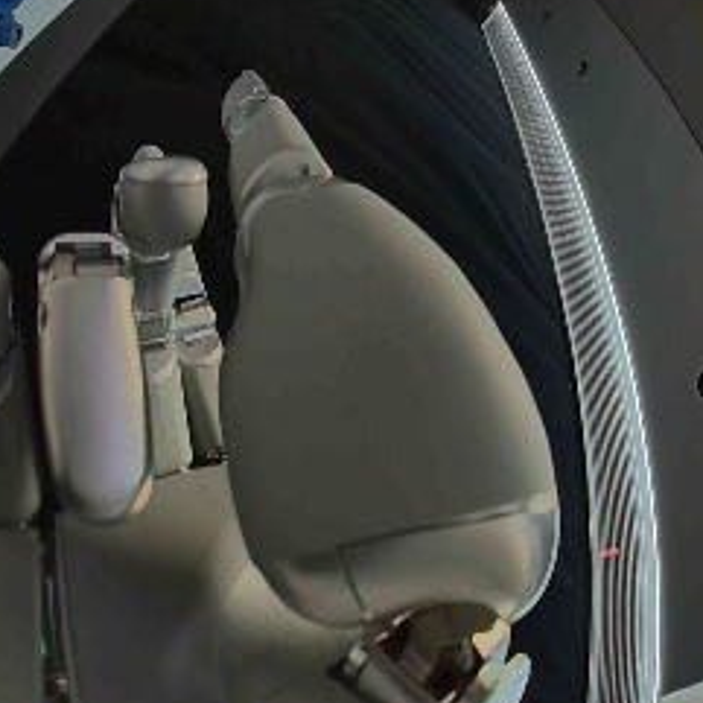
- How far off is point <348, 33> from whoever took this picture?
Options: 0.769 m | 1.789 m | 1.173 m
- 1.173 m
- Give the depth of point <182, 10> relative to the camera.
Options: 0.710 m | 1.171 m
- 0.710 m
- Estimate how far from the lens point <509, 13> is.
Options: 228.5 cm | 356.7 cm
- 228.5 cm
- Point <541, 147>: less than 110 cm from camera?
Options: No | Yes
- No
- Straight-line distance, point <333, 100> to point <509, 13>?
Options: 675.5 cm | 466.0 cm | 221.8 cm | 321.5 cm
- 221.8 cm
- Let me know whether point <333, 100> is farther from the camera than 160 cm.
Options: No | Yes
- No
